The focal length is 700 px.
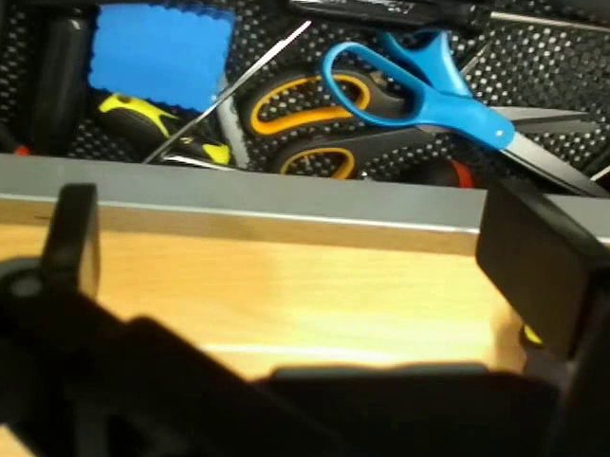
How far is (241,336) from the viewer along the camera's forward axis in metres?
0.295

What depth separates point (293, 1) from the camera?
329 mm

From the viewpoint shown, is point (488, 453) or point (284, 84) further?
point (284, 84)

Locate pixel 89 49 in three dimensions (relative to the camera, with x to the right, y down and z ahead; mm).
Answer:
(-111, -93, 346)

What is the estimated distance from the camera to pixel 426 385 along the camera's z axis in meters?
0.095

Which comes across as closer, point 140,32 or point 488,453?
point 488,453

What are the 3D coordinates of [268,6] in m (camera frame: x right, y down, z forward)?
(-0.019, -0.115, 0.356)

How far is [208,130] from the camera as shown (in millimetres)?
380

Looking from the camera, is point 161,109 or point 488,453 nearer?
point 488,453

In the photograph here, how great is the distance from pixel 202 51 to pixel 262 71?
0.040 m

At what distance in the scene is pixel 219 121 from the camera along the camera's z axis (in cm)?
38.0

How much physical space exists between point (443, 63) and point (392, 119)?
0.125 feet

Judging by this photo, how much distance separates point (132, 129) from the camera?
0.364 meters

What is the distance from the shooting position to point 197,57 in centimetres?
34.9

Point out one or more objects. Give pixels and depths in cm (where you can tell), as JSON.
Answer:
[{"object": "grey cabinet rail", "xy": [262, 191]}, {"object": "yellow fleck", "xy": [530, 335]}, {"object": "blue block", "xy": [159, 56], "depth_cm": 34.6}]

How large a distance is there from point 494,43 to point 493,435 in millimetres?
339

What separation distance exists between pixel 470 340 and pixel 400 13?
15.6cm

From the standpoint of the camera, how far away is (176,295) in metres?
0.282
